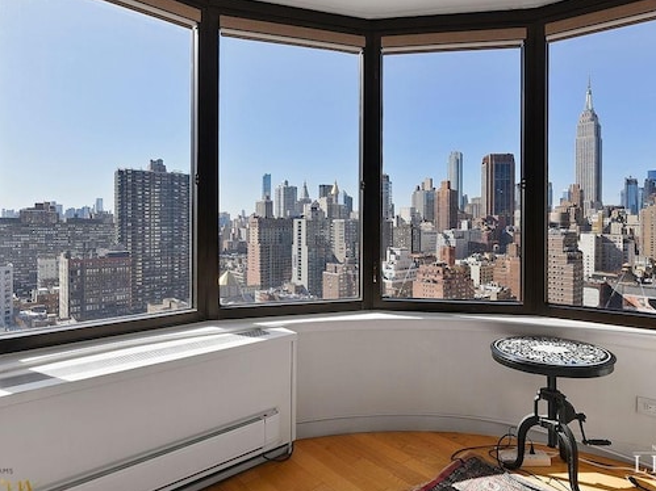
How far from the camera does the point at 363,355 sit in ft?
8.67

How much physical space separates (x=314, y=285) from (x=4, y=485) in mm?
1712

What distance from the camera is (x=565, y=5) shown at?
8.32 feet

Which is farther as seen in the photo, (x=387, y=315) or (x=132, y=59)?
(x=387, y=315)

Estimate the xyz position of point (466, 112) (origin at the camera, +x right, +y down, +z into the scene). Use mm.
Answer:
(851, -823, 2728)

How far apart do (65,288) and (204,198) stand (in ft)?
2.68

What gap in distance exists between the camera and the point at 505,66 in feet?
8.91

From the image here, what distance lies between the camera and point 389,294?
2860mm

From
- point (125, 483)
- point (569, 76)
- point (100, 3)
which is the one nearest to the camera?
point (125, 483)

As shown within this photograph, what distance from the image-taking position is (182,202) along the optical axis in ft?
8.16

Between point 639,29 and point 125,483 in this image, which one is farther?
point 639,29

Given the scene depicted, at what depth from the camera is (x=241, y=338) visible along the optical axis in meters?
2.26

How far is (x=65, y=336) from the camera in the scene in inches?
82.3

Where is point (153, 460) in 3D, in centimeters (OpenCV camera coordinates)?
(-72, 88, 188)

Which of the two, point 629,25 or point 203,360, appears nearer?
point 203,360

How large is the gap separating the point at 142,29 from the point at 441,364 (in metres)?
2.47

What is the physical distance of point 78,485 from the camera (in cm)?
171

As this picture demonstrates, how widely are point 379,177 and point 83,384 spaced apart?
1.93 meters

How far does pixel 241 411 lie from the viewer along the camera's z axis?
2.19 meters

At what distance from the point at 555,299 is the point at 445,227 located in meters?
0.77

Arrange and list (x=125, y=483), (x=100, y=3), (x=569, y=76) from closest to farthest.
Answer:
(x=125, y=483) < (x=100, y=3) < (x=569, y=76)

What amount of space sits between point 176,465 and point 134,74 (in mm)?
1878

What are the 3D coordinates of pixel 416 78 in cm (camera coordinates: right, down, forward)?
(56, -106, 279)
